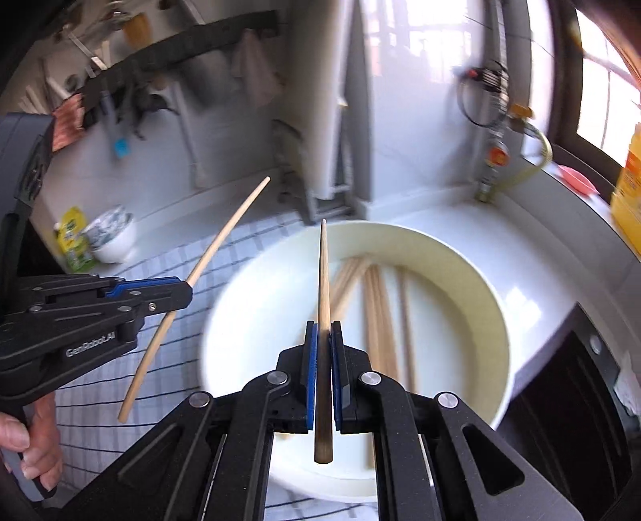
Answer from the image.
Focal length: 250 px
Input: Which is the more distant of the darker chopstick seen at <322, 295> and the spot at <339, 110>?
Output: It's the spot at <339, 110>.
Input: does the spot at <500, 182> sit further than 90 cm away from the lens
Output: No.
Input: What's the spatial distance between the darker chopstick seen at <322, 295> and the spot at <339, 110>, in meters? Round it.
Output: Straight line: 0.26 m.
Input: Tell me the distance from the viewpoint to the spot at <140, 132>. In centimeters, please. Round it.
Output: Looks like 36 cm.
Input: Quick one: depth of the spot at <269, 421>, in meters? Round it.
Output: 0.06 m or so.
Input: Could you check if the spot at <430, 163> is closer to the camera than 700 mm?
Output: Yes.
